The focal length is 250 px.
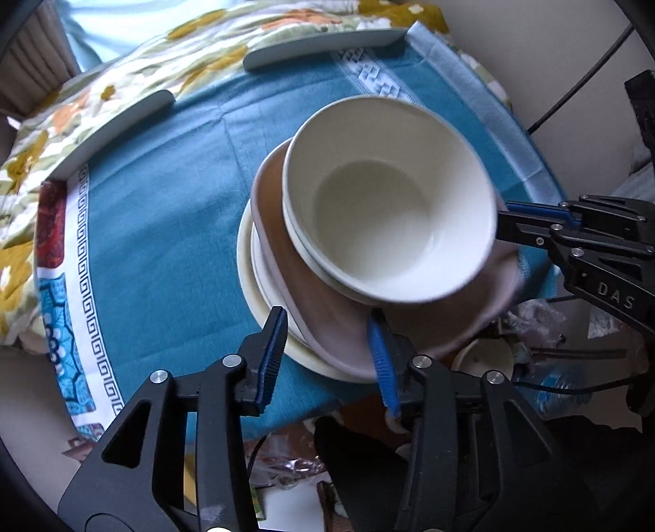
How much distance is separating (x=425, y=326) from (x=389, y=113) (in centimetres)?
12.0

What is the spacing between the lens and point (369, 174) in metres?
0.14

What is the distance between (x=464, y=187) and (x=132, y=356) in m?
0.31

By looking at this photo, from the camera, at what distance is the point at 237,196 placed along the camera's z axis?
0.743 ft

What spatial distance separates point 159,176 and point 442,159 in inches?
11.00

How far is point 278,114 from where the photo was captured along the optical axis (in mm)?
256

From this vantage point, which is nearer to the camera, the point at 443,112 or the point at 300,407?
the point at 300,407

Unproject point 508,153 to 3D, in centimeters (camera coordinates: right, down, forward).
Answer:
(24.1, -13.0, 25.5)

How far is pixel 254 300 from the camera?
16.5 cm

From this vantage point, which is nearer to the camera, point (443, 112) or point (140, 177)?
point (140, 177)

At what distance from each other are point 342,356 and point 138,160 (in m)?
0.32

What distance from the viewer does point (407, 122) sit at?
0.423 ft

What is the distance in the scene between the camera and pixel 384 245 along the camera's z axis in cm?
13.5

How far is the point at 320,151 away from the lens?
124mm

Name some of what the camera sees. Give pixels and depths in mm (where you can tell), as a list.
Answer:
- blue tablecloth (156, 229): 214 mm
- pinkish-brown plate (324, 303)

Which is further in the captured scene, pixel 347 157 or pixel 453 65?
pixel 453 65

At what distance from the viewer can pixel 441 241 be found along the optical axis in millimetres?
135

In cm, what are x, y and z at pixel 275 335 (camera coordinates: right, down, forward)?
(-2.1, 3.4, 9.6)
